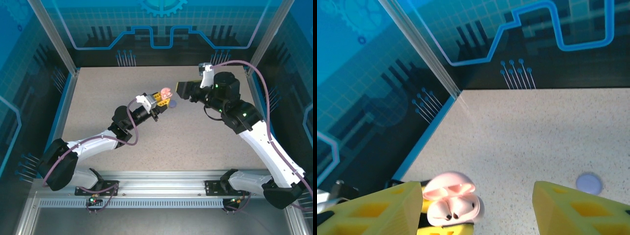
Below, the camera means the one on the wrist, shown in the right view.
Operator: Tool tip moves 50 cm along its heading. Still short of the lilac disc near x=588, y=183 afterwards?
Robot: No.
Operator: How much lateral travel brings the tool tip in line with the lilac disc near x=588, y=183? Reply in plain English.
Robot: Centering the tool tip on the lilac disc near x=588, y=183 calls for a sideways translation of 24.6 cm right.
